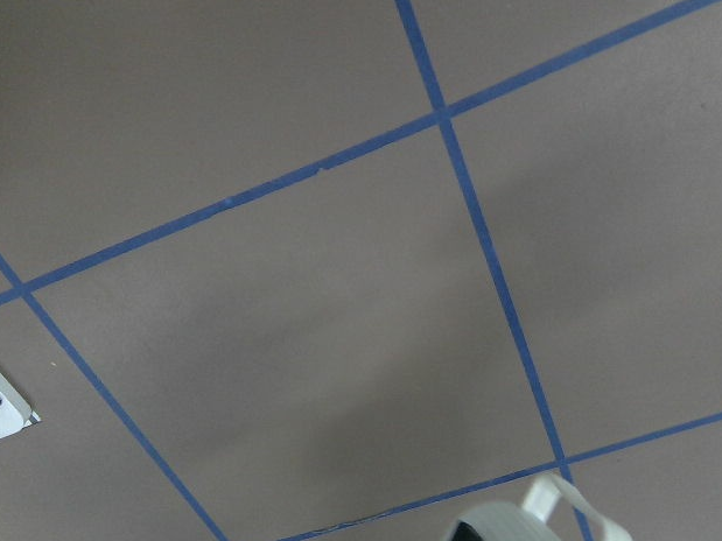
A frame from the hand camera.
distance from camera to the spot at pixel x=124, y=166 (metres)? 0.440 m
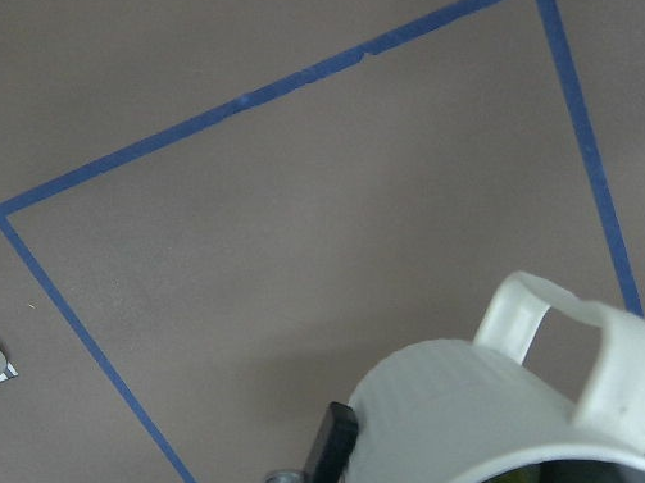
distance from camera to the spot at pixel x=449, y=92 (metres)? 0.364 m
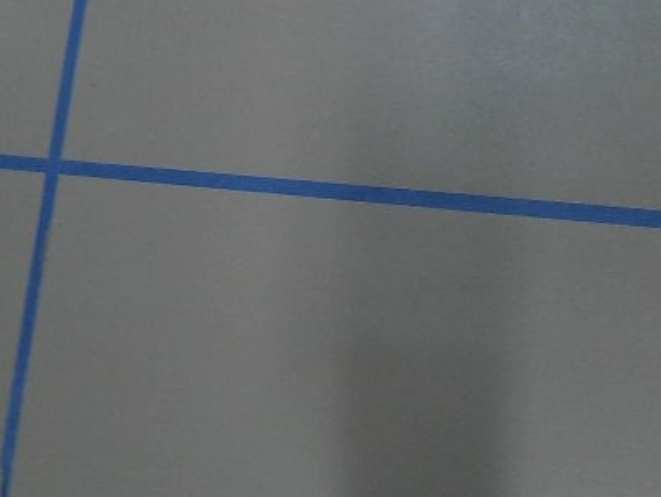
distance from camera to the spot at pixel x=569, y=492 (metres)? 0.419 m
